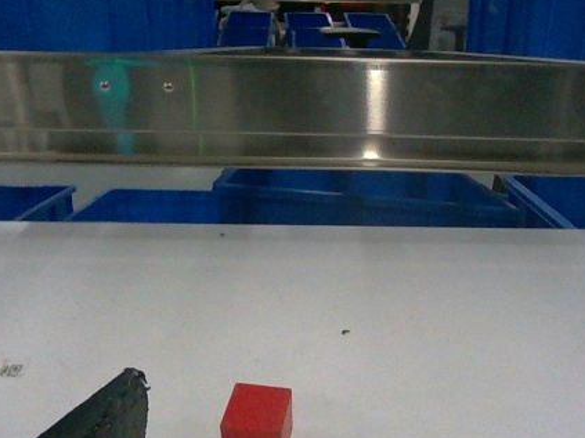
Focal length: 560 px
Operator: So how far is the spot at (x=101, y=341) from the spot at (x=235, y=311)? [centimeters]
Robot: 10.6
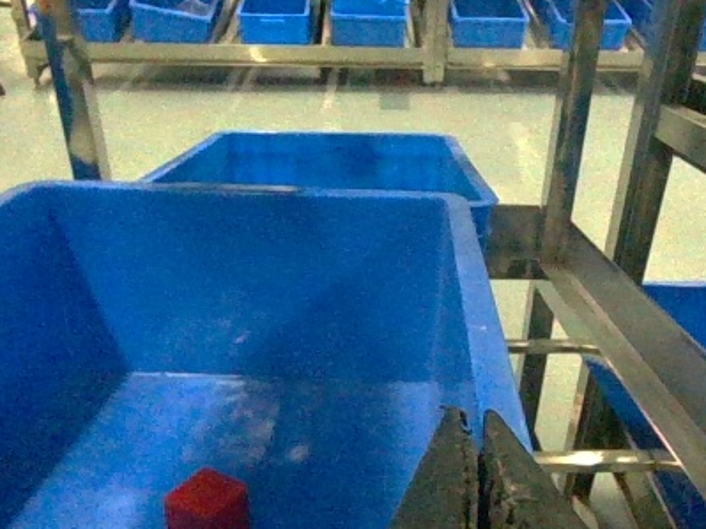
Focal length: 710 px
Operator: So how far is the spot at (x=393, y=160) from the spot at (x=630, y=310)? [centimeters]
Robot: 38.7
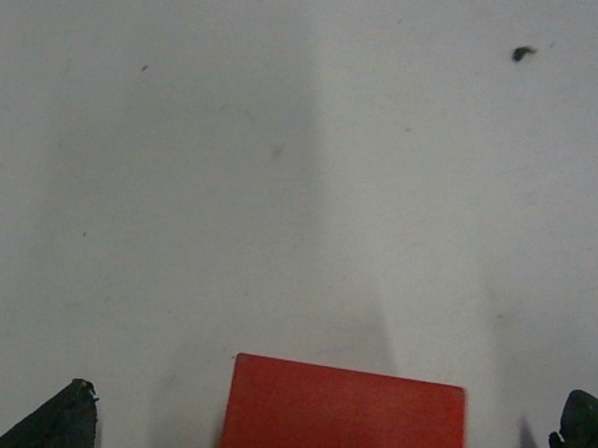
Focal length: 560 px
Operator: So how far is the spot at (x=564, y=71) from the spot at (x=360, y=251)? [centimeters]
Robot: 7.8
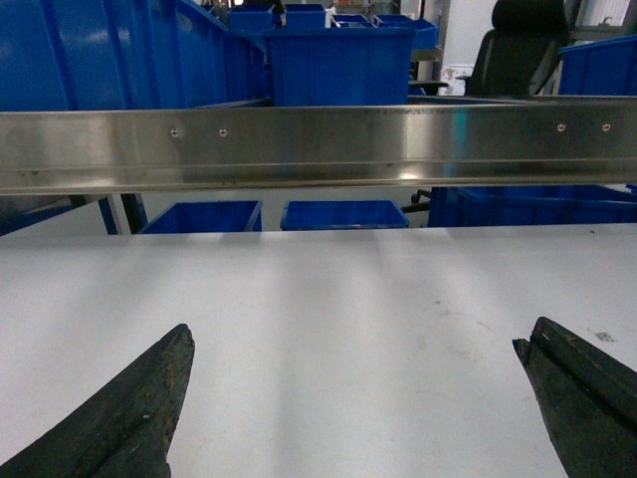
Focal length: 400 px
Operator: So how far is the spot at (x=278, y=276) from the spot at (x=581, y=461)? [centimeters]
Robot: 42.0
